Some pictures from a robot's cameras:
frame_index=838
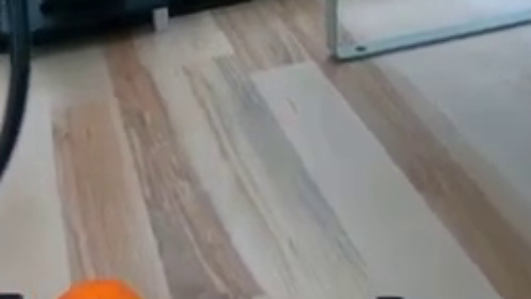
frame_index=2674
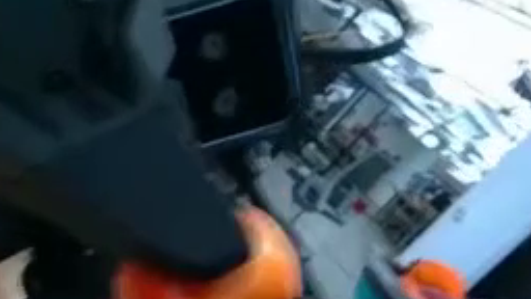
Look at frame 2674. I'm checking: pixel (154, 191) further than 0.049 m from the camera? Yes
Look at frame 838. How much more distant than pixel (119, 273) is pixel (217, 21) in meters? 0.209
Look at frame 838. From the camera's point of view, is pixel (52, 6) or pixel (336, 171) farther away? pixel (52, 6)
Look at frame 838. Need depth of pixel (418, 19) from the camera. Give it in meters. 0.502
